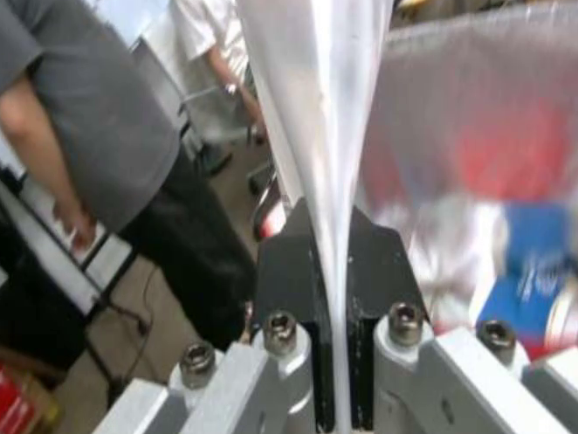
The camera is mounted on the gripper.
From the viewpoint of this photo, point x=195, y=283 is 116.2 cm away.
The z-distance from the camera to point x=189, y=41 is 180.5 cm.
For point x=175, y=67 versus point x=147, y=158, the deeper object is point x=175, y=67.
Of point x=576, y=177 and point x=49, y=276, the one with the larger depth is point x=49, y=276.
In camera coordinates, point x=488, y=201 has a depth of 43.7 cm.
